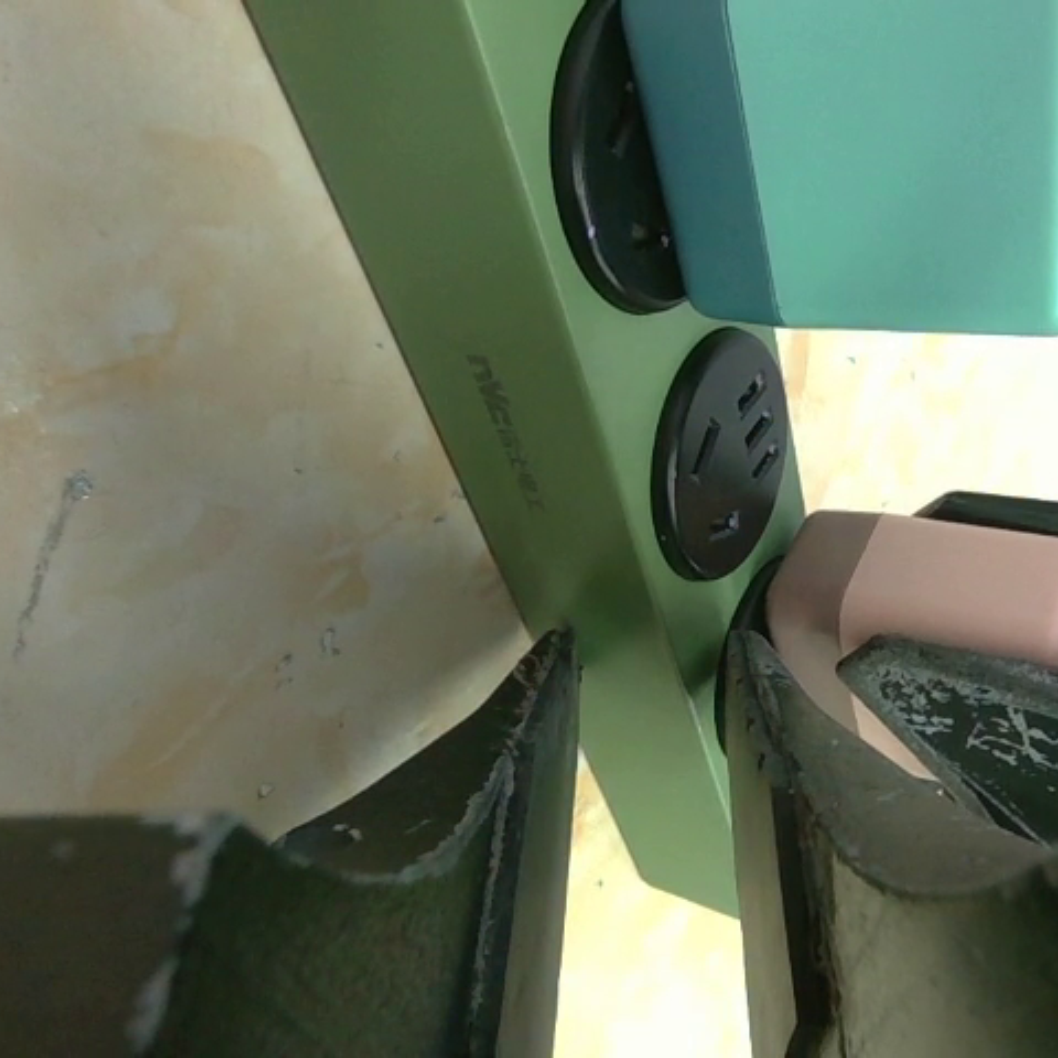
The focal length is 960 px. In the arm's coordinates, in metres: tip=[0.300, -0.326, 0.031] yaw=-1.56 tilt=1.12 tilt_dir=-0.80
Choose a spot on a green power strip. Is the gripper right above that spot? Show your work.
Green power strip: pixel (470, 285)
Spot straight below the gripper: (650, 652)
Error right in the picture ≈ -0.037 m
Error up in the picture ≈ 0.054 m
Picture right, in the arm's axes = (cos(yaw), sin(yaw)) = (cos(-1.56), sin(-1.56)) = (0.011, -1.000)
Picture up, in the arm's axes = (-sin(yaw), cos(yaw)) = (1.000, 0.011)
Move = error right × picture right + error up × picture up = -0.037 × (0.011, -1.000) + 0.054 × (1.000, 0.011) = (0.054, 0.038) m
Goal = tip + move = (0.300, -0.326) + (0.054, 0.038) = (0.354, -0.288) m
Length of the move = √(0.054² + 0.038²) = 0.066 m
Lined up (within 0.02 m)? 0.066 ≥ 0.02, so no
